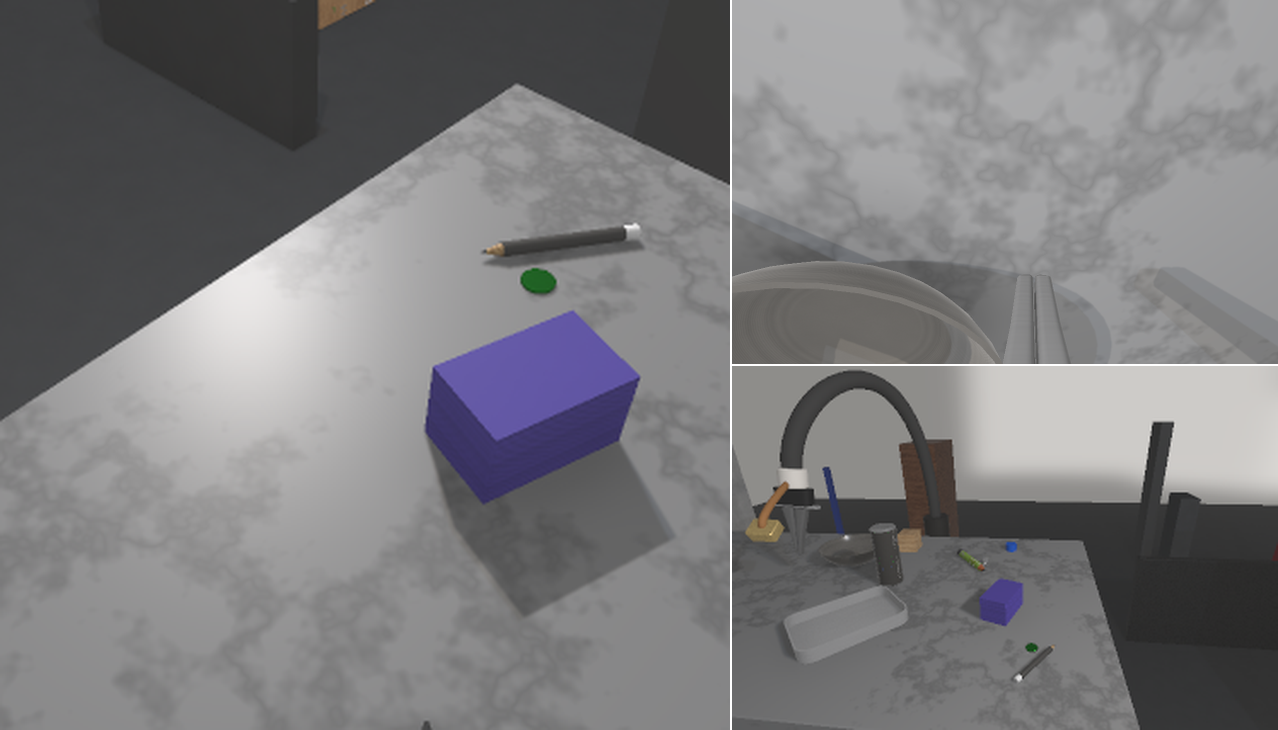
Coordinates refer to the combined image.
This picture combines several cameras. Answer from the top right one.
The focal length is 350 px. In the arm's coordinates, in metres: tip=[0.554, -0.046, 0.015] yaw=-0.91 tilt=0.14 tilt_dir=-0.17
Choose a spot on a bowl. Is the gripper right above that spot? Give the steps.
Bowl: pixel (831, 319)
Spot straight below the gripper: (1017, 198)
Gap right in the picture ≈ -0.102 m
Gap up in the picture ≈ -0.070 m
Picture right, in the arm's axes = (cos(yaw), sin(yaw)) = (cos(-0.91), sin(-0.91)) = (0.614, -0.790)
Picture up, in the arm's axes = (-sin(yaw), cos(yaw)) = (0.790, 0.614)
Move = gap right × picture right + gap up × picture up = -0.102 × (0.614, -0.790) + (-0.070) × (0.790, 0.614) = (-0.118, 0.038) m
New position = tip + move = (0.554, -0.046) + (-0.118, 0.038) = (0.436, -0.008) m
Length of the move = √((-0.118)² + 0.038²) = 0.124 m
Lined up (within 0.02 m)? 0.124 ≥ 0.02, so no
